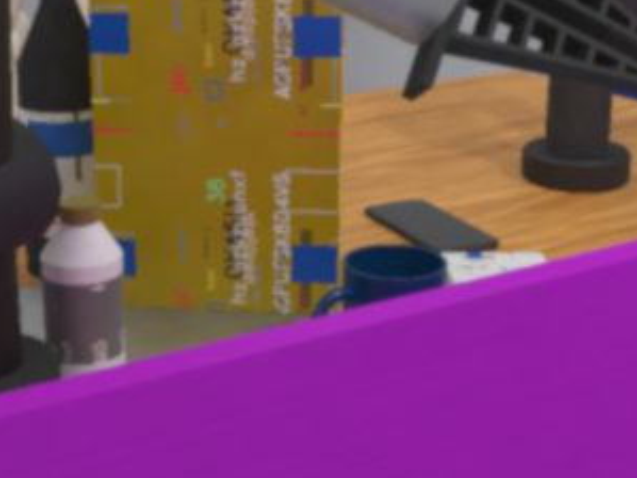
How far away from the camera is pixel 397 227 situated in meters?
1.243

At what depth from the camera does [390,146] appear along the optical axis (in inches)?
61.24

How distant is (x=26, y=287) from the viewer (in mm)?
1101

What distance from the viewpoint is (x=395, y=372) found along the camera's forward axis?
2.001ft

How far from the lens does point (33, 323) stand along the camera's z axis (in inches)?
40.42

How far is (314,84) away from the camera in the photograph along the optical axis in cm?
99.2

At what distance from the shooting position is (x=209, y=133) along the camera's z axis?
3.310ft

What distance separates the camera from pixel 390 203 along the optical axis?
4.302ft
